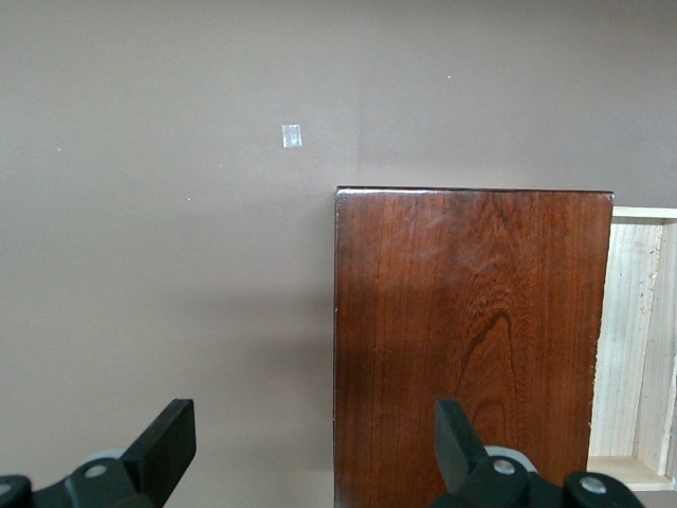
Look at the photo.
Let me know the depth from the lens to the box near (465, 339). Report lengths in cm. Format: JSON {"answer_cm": 38.8}
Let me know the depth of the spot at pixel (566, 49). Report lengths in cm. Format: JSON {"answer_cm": 56.1}
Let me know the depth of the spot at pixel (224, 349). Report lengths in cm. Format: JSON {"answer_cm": 59.5}
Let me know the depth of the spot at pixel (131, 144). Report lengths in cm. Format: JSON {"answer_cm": 55.5}
